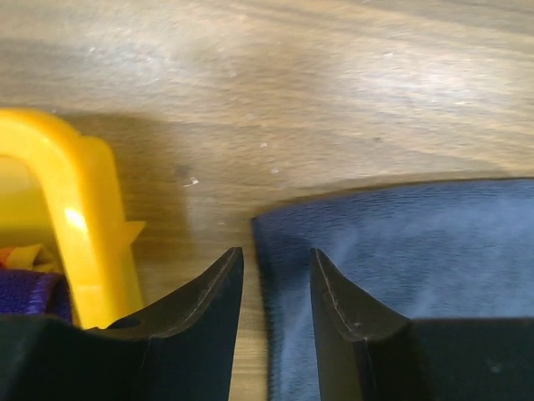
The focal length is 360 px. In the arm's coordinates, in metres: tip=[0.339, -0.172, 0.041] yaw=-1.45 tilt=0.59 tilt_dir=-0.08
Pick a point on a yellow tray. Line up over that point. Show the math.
Yellow tray: pixel (79, 218)
Spot straight below the gripper: (271, 238)
Error right in the image ~ -0.056 m
Error up in the image ~ 0.033 m
Image right, in the arm's axes = (cos(yaw), sin(yaw)) = (cos(-1.45), sin(-1.45)) = (0.121, -0.993)
Image up, in the arm's axes = (-sin(yaw), cos(yaw)) = (0.993, 0.121)
Move = error right * image right + error up * image up = -0.056 * (0.121, -0.993) + 0.033 * (0.993, 0.121) = (0.026, 0.060) m
Target = tip + move = (0.339, -0.172) + (0.026, 0.060) = (0.365, -0.112) m
Length of the move = sqrt(0.026**2 + 0.060**2) = 0.065 m
Lined up to begin with (within 0.02 m)? 0.065 >= 0.02, so no
